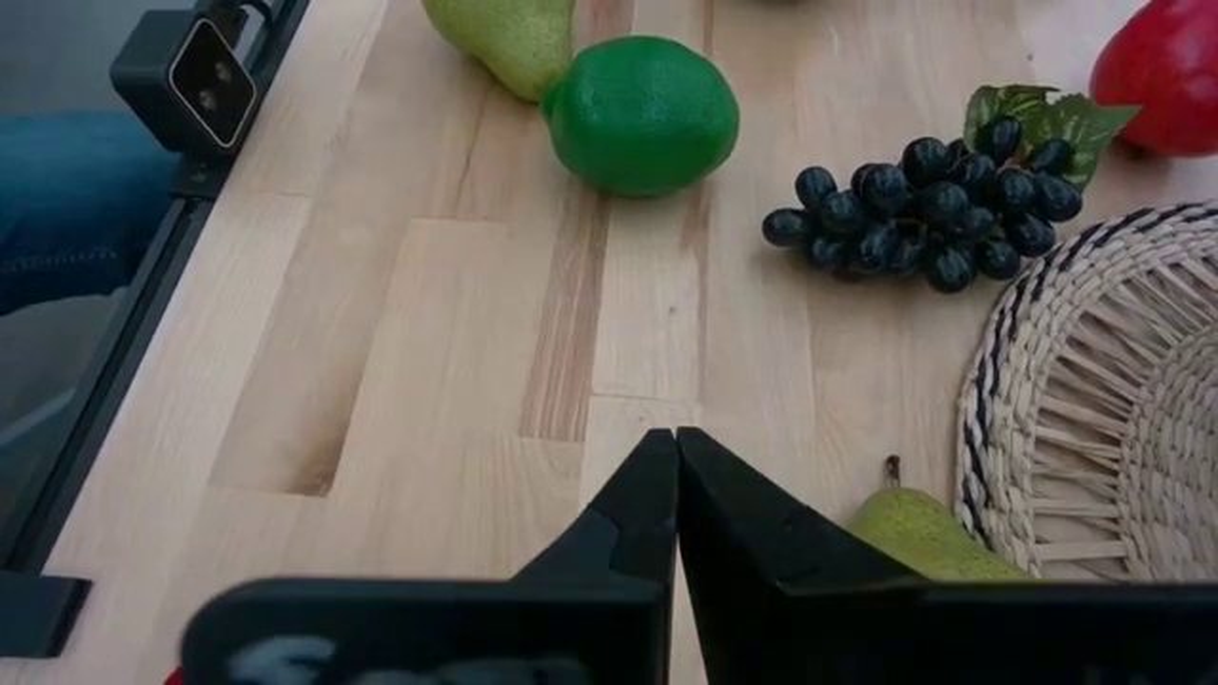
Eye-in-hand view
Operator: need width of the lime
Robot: 7.9 centimeters
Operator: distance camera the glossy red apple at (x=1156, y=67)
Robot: 28.6 centimeters
